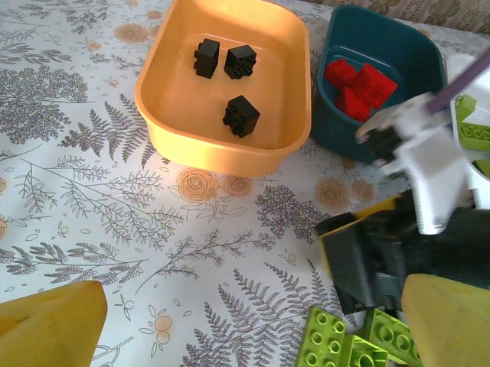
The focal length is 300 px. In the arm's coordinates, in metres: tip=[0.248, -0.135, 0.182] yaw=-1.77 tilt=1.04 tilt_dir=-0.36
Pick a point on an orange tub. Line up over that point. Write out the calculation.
Orange tub: at (223, 144)
Going straight down, the gripper lands at: (198, 341)
Error right in the image ≈ 0.002 m
Error up in the image ≈ 0.140 m
Image right, in the arm's axes = (cos(yaw), sin(yaw)) = (cos(-1.77), sin(-1.77)) = (-0.198, -0.980)
Image up, in the arm's axes = (-sin(yaw), cos(yaw)) = (0.980, -0.198)
Move = error right × image right + error up × image up = 0.002 × (-0.198, -0.980) + 0.140 × (0.980, -0.198) = (0.137, -0.030) m
Goal = tip + move = (0.248, -0.135) + (0.137, -0.030) = (0.385, -0.165) m
Length of the move = √(0.137² + (-0.030)²) = 0.140 m
Already lined up (within 0.02 m)? 0.140 ≥ 0.02, so no
